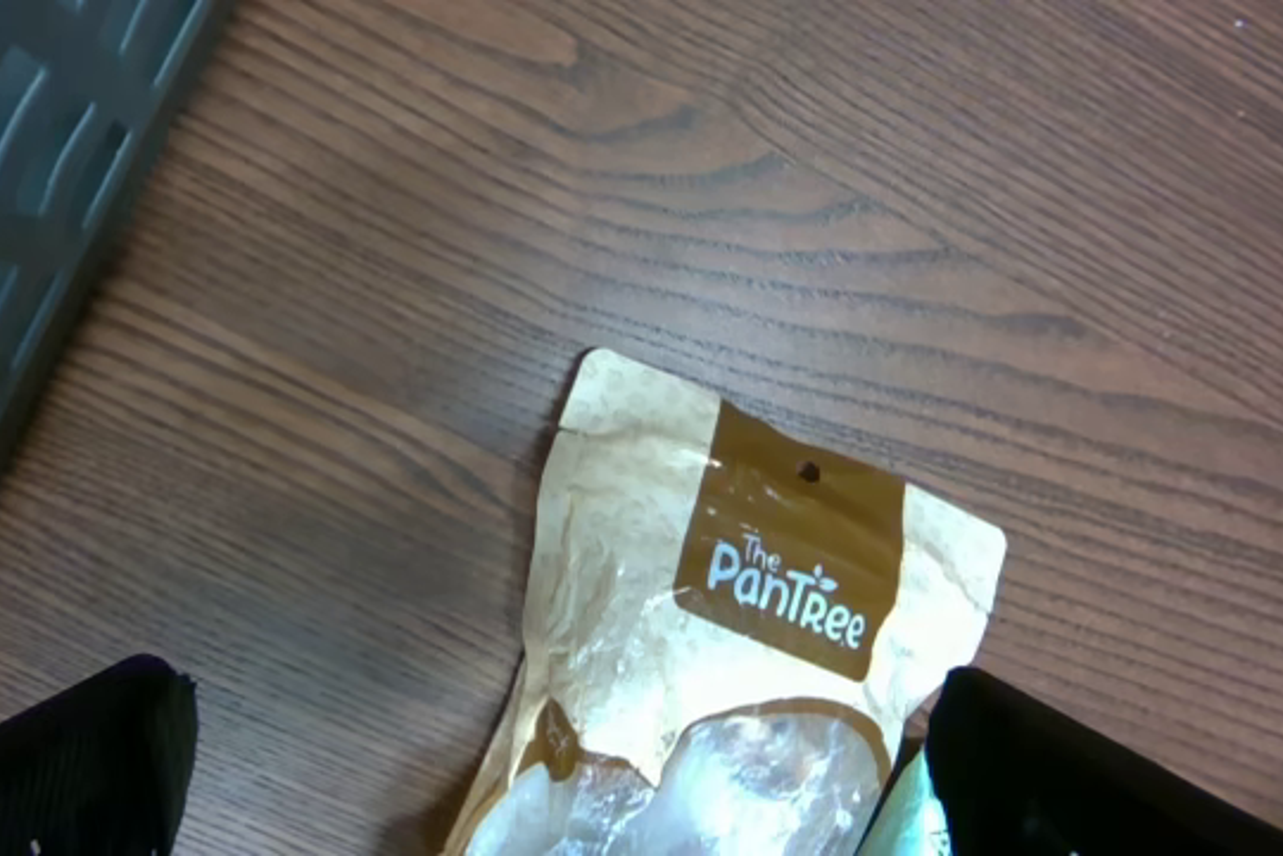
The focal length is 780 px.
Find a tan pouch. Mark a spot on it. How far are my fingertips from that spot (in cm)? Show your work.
Where the fingertips would meet: pixel (542, 704), depth ≈ 9.5 cm
Tan pouch: pixel (763, 586), depth ≈ 21.6 cm
Forward = object depth - fingertip depth = 21.6 - 9.5 = 12.1 cm
Right of the fingertips ≈ 6.1 cm
Down from the fingertips ≈ 1.0 cm
Straight-line distance = √(forward² + right² + down²) = √(12.1² + 6.1² + 1.0²) = 13.6 cm
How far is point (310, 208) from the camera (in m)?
0.23
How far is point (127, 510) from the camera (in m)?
0.23
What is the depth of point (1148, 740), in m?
0.27
